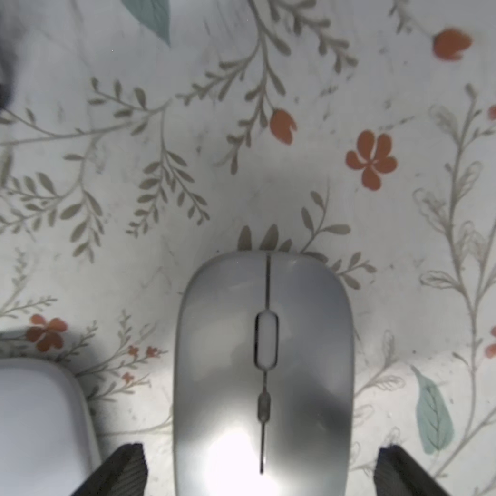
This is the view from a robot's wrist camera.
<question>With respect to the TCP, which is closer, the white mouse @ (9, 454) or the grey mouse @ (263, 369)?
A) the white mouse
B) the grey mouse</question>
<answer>B) the grey mouse</answer>
